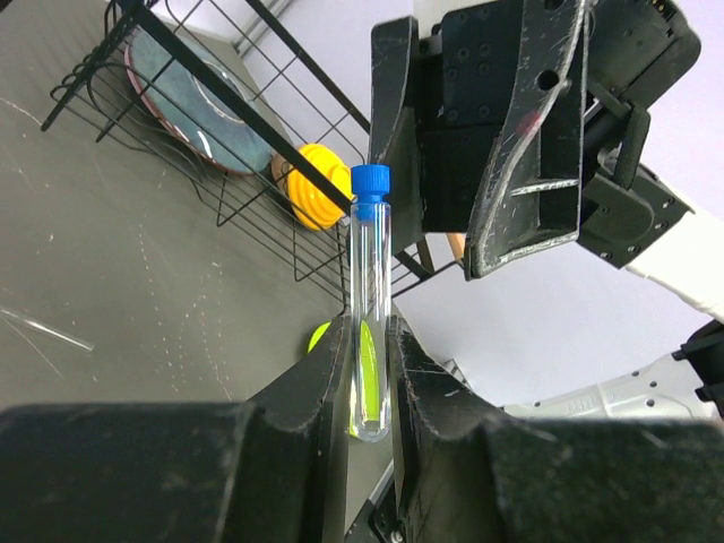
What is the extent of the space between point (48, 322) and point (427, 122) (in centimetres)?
31.3

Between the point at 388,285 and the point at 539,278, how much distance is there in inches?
26.57

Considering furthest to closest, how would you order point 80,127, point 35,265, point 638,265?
point 80,127, point 35,265, point 638,265

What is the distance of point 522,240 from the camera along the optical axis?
172mm

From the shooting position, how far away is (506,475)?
0.031 m

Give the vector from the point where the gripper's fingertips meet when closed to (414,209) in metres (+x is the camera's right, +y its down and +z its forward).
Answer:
(0.020, -0.048, 0.053)

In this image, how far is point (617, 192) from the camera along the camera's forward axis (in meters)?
0.255

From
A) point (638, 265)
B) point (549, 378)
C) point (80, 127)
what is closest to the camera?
point (638, 265)

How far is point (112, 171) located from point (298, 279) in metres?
0.252

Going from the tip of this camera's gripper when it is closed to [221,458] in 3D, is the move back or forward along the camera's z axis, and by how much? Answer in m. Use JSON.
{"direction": "back", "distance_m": 0.116}

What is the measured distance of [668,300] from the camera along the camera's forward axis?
0.684 meters

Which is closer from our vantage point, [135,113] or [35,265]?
[35,265]

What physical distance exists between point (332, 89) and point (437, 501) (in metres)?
0.700

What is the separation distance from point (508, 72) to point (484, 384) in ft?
2.407

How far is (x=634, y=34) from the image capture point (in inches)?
8.74

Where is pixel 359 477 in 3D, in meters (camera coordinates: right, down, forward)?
(-0.010, 0.232, 0.496)

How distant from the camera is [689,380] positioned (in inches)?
16.01

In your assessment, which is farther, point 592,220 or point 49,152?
point 49,152

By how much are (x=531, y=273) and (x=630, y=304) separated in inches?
6.31

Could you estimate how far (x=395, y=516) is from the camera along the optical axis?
0.498 metres

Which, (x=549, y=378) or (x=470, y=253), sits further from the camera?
(x=549, y=378)

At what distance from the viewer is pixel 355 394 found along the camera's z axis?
133 millimetres

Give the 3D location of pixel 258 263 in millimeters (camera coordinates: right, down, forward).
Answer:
(-136, -11, 551)

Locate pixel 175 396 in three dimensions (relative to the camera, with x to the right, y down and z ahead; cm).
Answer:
(-16.5, 10.7, 37.7)

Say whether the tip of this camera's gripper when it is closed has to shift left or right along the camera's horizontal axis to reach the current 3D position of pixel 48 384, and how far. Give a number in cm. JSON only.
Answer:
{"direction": "left", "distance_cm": 22.6}

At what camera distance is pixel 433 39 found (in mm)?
204

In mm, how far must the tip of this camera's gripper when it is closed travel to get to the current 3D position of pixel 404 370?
52
